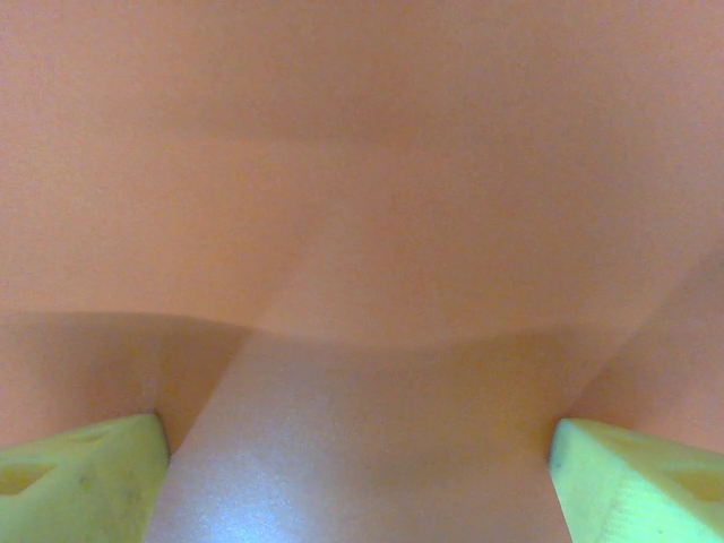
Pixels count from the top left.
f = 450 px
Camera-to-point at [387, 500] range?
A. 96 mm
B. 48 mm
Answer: A.
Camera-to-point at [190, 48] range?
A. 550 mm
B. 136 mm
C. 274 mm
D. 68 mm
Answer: D.
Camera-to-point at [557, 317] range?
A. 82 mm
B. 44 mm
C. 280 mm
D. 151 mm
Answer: A.
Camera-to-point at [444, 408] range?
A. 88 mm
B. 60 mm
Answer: A.
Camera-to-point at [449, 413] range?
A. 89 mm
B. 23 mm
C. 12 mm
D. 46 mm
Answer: A.
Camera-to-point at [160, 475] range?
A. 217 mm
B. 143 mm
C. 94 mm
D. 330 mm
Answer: C.
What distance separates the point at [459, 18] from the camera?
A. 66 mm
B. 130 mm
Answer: A.
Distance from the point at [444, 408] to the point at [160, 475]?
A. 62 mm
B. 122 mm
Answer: A.
